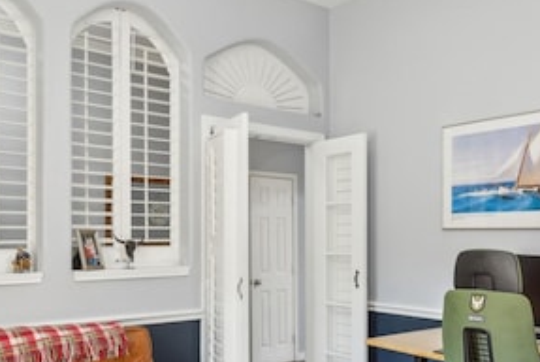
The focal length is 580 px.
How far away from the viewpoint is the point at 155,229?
3499 mm

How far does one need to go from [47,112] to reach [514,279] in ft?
8.01

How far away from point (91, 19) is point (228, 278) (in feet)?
5.49

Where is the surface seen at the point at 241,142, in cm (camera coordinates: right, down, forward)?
(-16, -20, 317)

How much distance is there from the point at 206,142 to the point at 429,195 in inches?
57.8

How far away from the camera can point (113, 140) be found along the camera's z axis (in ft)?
11.0

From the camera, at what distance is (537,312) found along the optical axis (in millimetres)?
2940

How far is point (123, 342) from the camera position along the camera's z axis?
284 cm

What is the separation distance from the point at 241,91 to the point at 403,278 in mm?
1669

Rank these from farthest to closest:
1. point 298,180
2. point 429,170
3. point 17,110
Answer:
1. point 298,180
2. point 429,170
3. point 17,110

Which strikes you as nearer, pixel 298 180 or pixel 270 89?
pixel 270 89

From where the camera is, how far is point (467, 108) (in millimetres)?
3599

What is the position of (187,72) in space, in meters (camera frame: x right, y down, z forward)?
(-0.52, -0.66, 3.63)

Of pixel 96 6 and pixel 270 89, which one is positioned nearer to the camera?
pixel 96 6

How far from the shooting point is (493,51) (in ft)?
11.5

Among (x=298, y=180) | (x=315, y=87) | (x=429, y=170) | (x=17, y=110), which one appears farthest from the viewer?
(x=298, y=180)

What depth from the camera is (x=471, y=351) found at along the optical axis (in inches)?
94.2

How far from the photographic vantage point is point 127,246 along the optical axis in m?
3.29

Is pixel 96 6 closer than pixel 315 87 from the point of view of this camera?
Yes

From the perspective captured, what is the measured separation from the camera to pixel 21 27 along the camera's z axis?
122 inches

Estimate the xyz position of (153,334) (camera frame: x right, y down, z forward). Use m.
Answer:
(-0.69, 0.91, 3.29)

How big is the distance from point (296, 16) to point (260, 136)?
96cm

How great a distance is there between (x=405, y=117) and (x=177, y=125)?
151 centimetres
